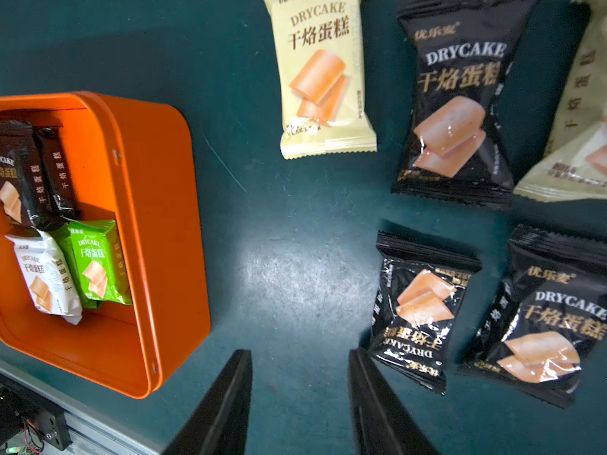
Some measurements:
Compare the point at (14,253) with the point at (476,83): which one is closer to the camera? the point at (476,83)
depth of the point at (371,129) 13.7cm
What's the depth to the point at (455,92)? 11.0cm
